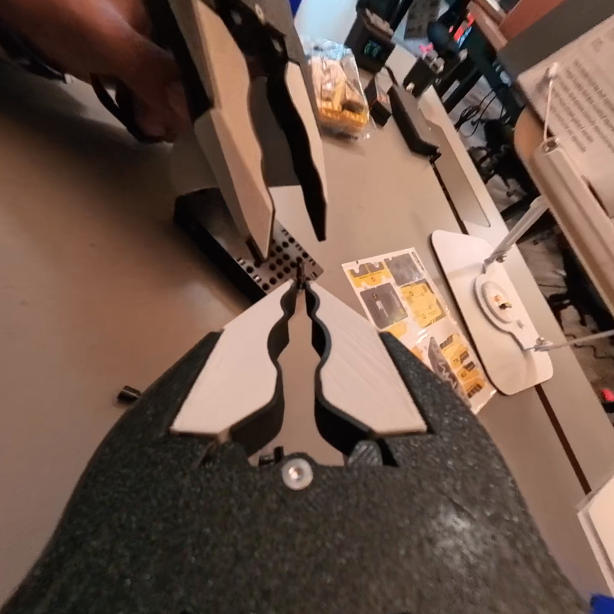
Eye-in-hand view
Figure out whether the surface at [39, 109] or the surface at [325, 26] is nearer the camera.
Options: the surface at [325, 26] | the surface at [39, 109]
-> the surface at [39, 109]
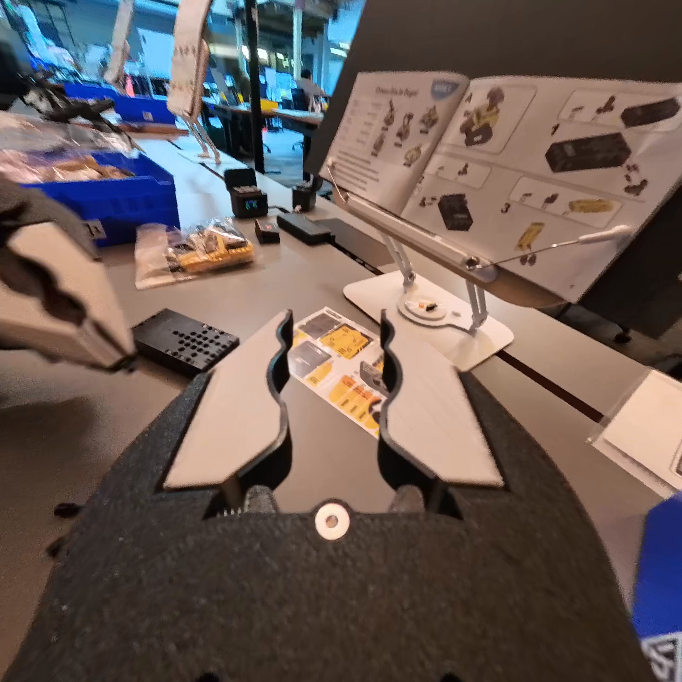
Figure out whether the surface at [415, 193] or the surface at [215, 469] is nearer the camera.
Options: the surface at [215, 469] | the surface at [415, 193]
-> the surface at [215, 469]
